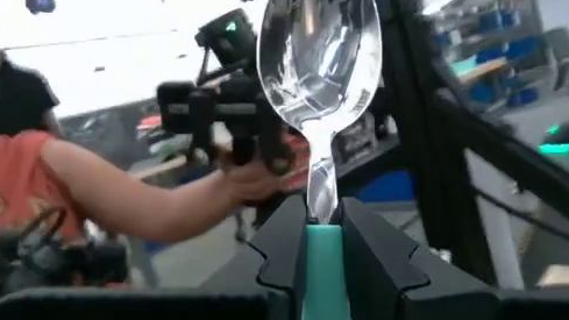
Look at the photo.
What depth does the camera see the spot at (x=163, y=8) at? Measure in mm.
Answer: It's about 3506 millimetres away.
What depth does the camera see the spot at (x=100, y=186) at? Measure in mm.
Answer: It's about 624 millimetres away.
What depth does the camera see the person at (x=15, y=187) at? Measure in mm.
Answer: It's about 577 millimetres away.
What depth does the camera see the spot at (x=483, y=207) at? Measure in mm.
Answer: It's about 296 millimetres away.
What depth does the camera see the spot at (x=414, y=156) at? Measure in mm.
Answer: It's about 301 millimetres away.
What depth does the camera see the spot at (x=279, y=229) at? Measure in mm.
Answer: It's about 83 millimetres away.
